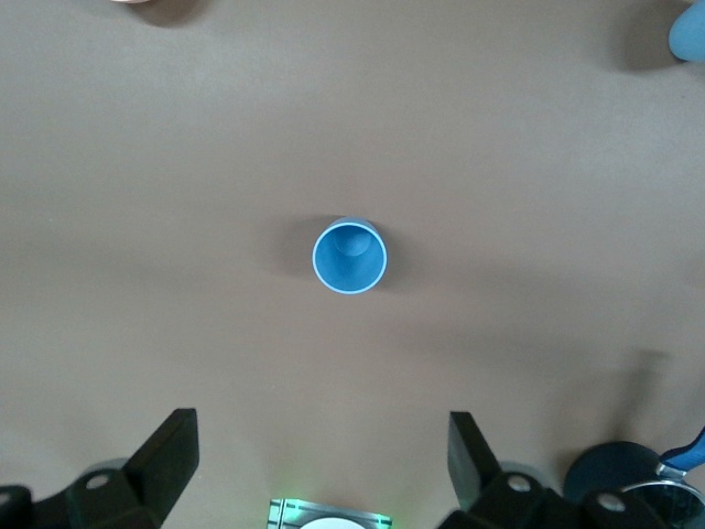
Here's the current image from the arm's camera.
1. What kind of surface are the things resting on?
A plain, smooth grey-beige surface.
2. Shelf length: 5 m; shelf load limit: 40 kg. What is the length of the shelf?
5 m
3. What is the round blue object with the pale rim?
A blue cup.
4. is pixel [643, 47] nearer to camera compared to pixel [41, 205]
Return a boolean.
true
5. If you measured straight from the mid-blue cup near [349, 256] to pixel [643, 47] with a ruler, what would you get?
41.5 centimeters
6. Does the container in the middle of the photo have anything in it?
No, it looks empty.
